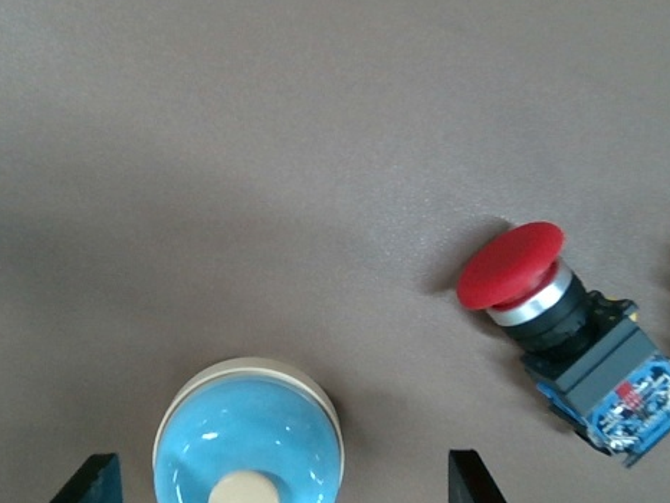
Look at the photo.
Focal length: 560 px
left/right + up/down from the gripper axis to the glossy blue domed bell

0.009 metres left and 0.002 metres down should do it.

